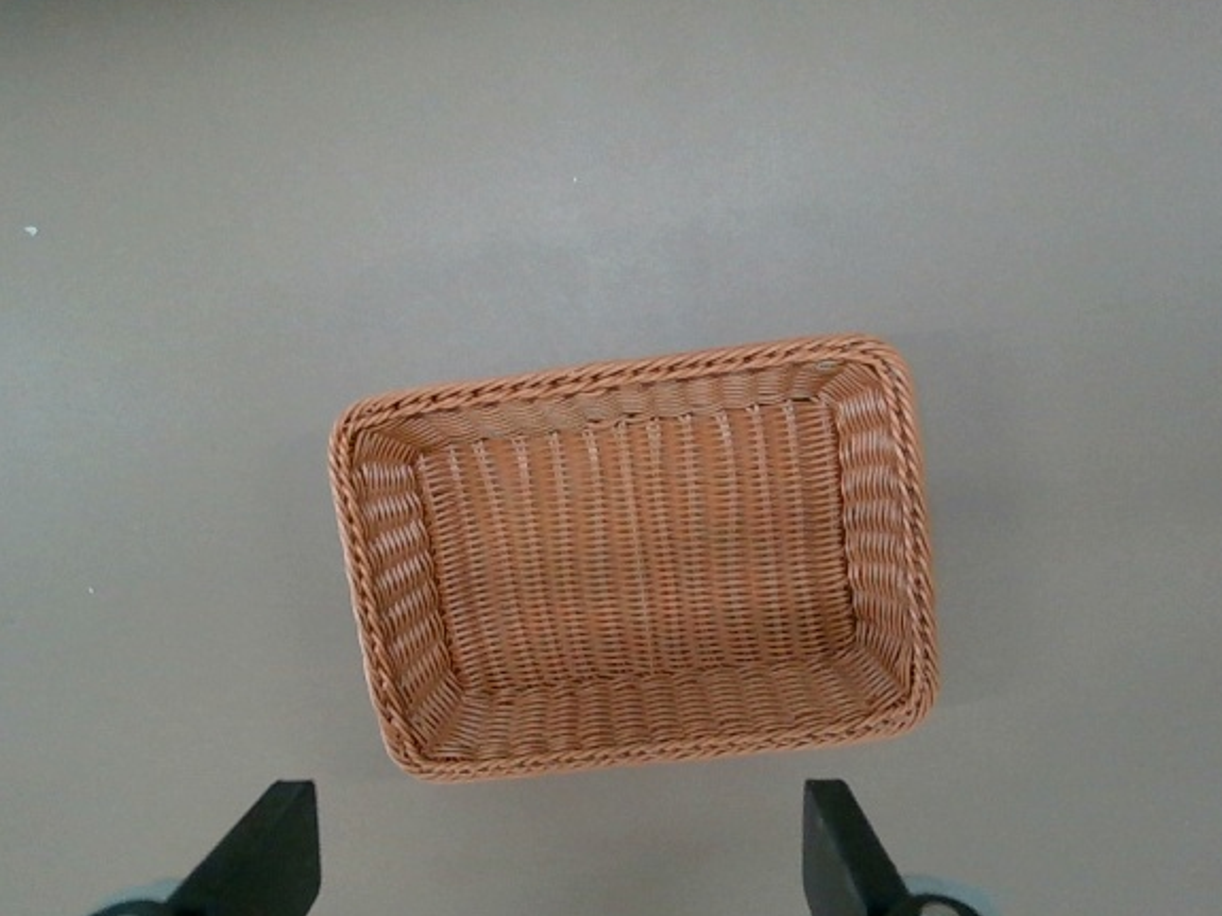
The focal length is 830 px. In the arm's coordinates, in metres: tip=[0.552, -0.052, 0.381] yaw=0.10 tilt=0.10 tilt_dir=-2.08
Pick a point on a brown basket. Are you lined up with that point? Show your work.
Brown basket: pixel (657, 557)
Spot straight below the gripper: (632, 484)
Gap right in the picture: about 0.016 m
Gap up in the picture: about -0.049 m
Picture right, in the arm's axes = (cos(yaw), sin(yaw)) = (cos(0.10), sin(0.10)) = (0.995, 0.100)
Picture up, in the arm's axes = (-sin(yaw), cos(yaw)) = (-0.100, 0.995)
Move = gap right * picture right + gap up * picture up = 0.016 * (0.995, 0.100) + (-0.049) * (-0.100, 0.995) = (0.021, -0.047) m
Goal = tip + move = (0.552, -0.052) + (0.021, -0.047) = (0.573, -0.099) m
Distance to move = sqrt(0.021^2 + (-0.047)^2) = 0.051 m
Lined up (within 0.02 m)? 0.051 >= 0.02, so no
